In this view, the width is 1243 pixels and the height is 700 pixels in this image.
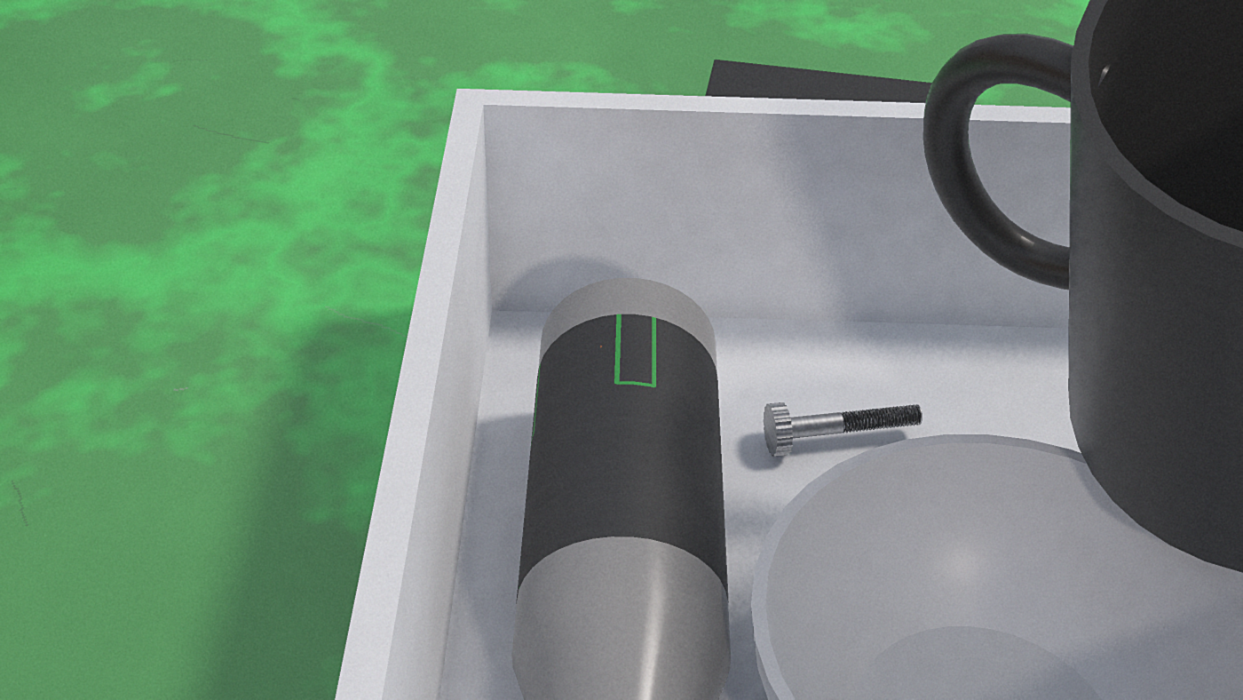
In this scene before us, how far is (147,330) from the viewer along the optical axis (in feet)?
1.437

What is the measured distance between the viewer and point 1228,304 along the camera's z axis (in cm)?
24.5

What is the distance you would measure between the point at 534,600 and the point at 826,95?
0.248m

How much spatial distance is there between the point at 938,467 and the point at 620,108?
13.0 centimetres

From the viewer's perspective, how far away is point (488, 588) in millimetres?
362

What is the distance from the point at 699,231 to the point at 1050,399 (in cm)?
11.2

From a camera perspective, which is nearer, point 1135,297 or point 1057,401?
point 1135,297

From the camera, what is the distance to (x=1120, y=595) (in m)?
0.341

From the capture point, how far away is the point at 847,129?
0.400m

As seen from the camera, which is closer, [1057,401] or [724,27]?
[1057,401]

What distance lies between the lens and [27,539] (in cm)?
37.4

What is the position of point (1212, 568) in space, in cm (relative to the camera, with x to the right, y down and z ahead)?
(13.0, 4.8, 32.3)

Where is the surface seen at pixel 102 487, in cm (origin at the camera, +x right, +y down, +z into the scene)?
(-13.8, 3.6, 38.9)

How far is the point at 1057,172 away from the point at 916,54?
18.1 centimetres

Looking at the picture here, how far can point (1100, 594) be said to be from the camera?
1.127ft

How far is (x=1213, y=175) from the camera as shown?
1.102ft

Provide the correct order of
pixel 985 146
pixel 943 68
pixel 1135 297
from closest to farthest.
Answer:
pixel 1135 297, pixel 943 68, pixel 985 146

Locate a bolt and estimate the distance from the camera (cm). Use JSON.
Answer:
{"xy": [830, 424], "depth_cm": 39.7}
